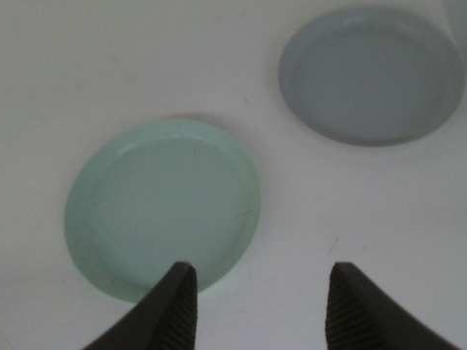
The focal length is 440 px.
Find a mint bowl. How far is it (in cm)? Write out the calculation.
Position in the image: (163, 203)
Endpoints: (64, 226), (259, 191)
Apparent span = sqrt((259 - 64)**2 + (226 - 191)**2) = 198 px
Physical span ~ 18.6 cm
Distance = focal length * physical span / apparent span = 440 * 18.6 / 198 = 41.3 cm
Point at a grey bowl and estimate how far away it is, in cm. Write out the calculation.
Position in the image: (370, 72)
Endpoints: (278, 75), (464, 75)
Apparent span = 464 - 278 = 186 px
Physical span ~ 18.7 cm
Distance = focal length * physical span / apparent span = 440 * 18.7 / 186 = 44.2 cm
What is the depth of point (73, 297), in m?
0.40
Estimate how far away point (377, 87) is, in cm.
46.0
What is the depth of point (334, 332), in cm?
10.9
